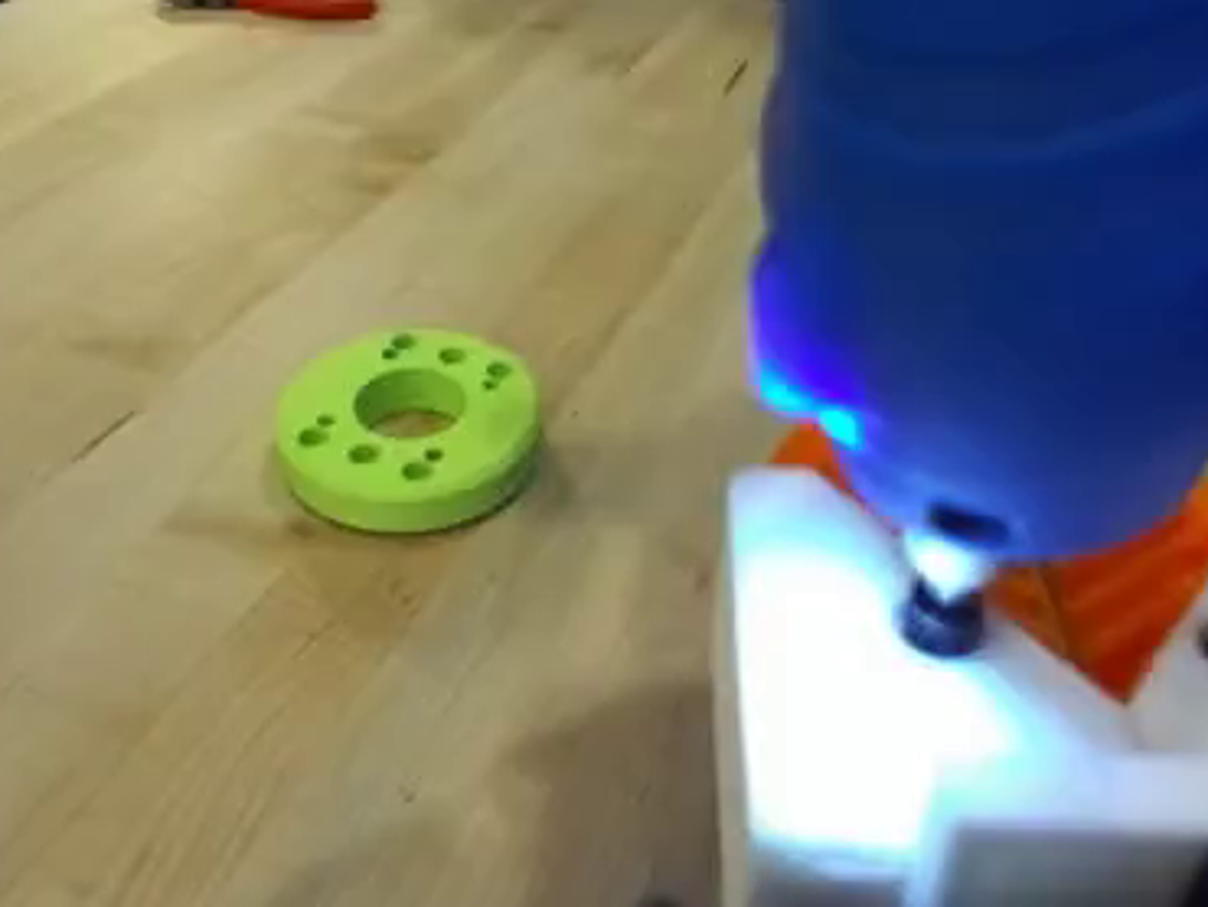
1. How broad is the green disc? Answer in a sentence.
To grasp the green disc, the gripper must open about 8.3 cm.
